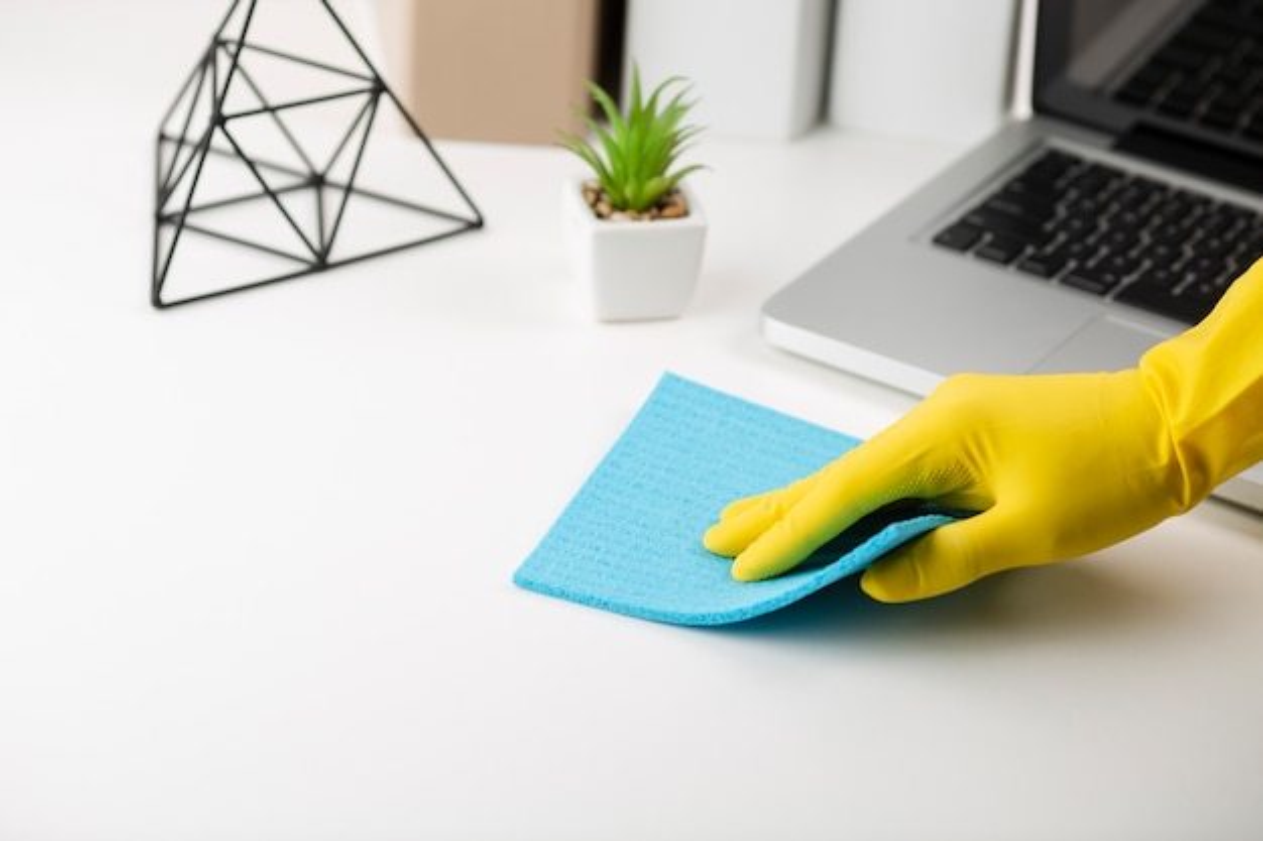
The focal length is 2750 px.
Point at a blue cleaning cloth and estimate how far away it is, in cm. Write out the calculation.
Position in the image: (686, 499)
Endpoints: (517, 571), (965, 515)
Span in pixels = √((965 − 517)² + (571 − 515)²) = 451 px
Real span ≈ 19.5 cm
Distance = focal length × real span ÷ span in pixels = 2750 × 19.5 ÷ 451 = 118.9 cm
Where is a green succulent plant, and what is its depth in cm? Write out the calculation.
Position in the image: (636, 144)
Endpoints: (614, 208), (670, 77)
Span in pixels = √((670 − 614)² + (208 − 77)²) = 142 px
Real span ≈ 6.8 cm
Distance = focal length × real span ÷ span in pixels = 2750 × 6.8 ÷ 142 = 131.7 cm
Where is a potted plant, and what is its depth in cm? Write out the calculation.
Position in the image: (636, 206)
Endpoints: (634, 319), (636, 69)
Span in pixels = √((636 − 634)² + (319 − 69)²) = 250 px
Real span ≈ 12.0 cm
Distance = focal length × real span ÷ span in pixels = 2750 × 12.0 ÷ 250 = 132.0 cm
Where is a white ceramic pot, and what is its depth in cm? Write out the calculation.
Position in the image: (634, 259)
Endpoints: (565, 236), (697, 281)
Span in pixels = √((697 − 565)² + (281 − 236)²) = 139 px
Real span ≈ 6.6 cm
Distance = focal length × real span ÷ span in pixels = 2750 × 6.6 ÷ 139 = 130.6 cm
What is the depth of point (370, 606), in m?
1.14
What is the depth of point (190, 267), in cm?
134.7
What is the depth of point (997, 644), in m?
1.14
